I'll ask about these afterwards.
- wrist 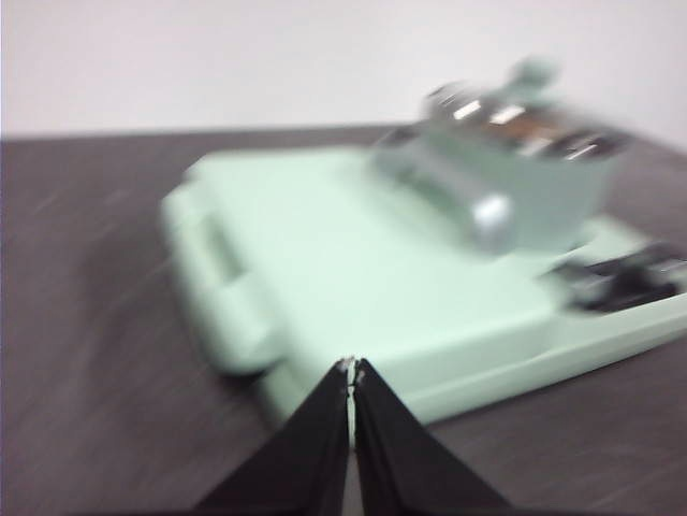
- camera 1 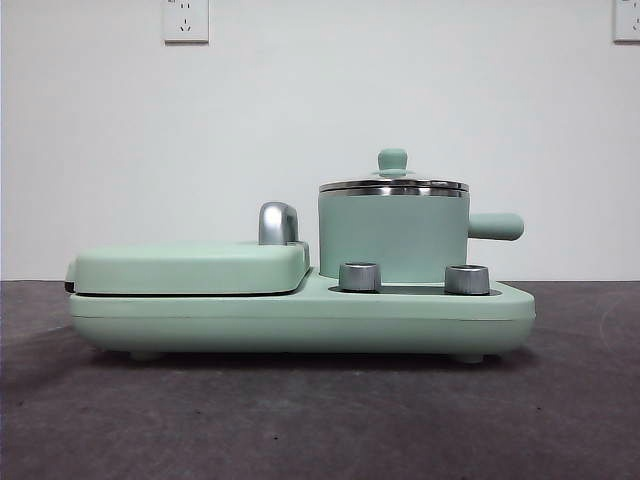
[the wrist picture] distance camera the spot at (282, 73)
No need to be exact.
70 centimeters

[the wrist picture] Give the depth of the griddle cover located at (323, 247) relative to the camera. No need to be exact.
29 centimeters

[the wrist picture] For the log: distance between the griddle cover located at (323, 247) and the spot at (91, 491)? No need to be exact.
17 centimeters

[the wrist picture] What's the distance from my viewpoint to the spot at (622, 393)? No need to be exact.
34 centimeters

